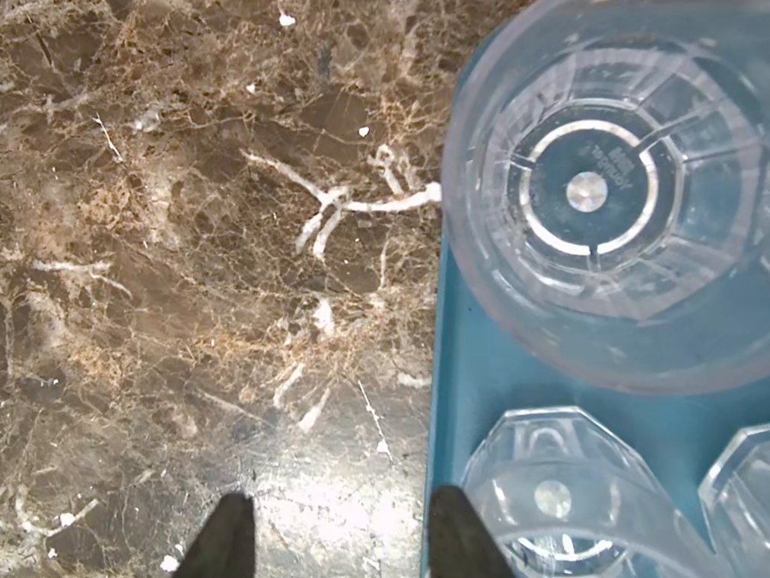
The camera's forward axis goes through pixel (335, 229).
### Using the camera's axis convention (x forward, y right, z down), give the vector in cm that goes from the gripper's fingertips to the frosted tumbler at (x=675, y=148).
(8.1, 11.4, -7.6)

